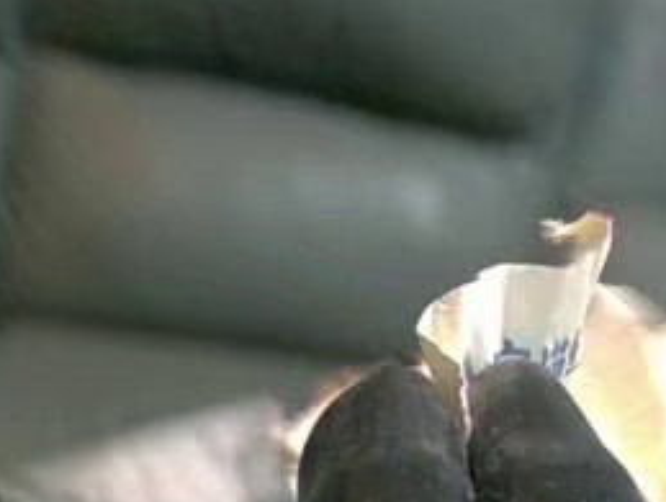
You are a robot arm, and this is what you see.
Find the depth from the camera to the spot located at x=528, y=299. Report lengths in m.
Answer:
~0.126m.
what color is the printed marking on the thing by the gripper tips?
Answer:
dark blue
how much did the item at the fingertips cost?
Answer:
can't tell from the photo
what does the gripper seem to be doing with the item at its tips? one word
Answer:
grasping
